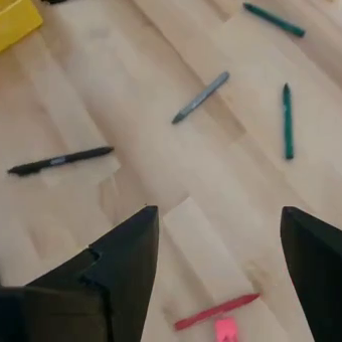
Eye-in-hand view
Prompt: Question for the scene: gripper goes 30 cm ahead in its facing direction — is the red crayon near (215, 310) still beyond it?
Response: no

